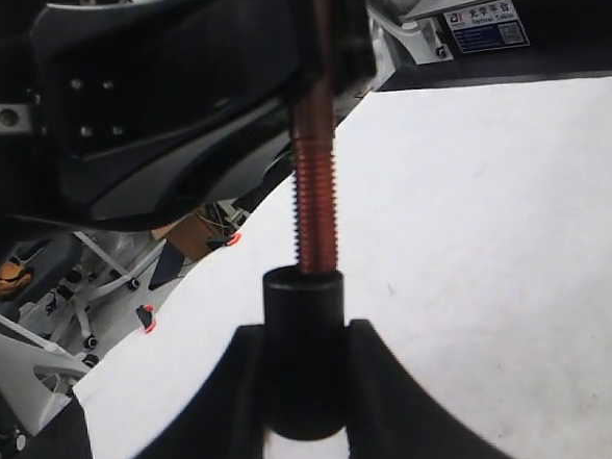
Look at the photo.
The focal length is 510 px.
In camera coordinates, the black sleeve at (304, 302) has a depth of 102 mm.
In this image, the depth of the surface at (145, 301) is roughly 2588 mm.
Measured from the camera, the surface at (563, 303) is 354 mm away.
